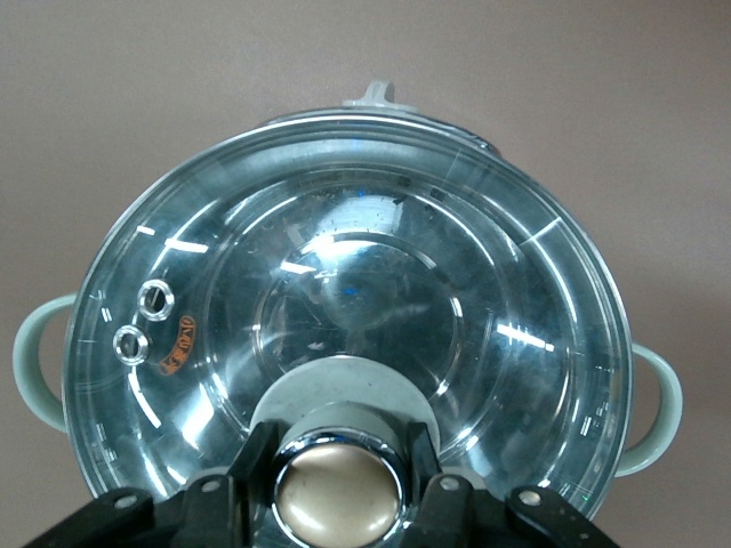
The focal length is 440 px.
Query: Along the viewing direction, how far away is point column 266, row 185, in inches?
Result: Approximately 7.1 in.
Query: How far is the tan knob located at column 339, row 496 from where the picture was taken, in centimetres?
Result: Approximately 13.1 cm.
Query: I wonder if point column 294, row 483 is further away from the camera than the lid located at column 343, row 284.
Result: Nope.
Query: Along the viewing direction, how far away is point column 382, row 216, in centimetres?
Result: Approximately 19.5 cm.
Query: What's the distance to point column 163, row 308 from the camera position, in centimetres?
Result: Approximately 19.5 cm.
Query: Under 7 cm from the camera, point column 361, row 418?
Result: Nope.
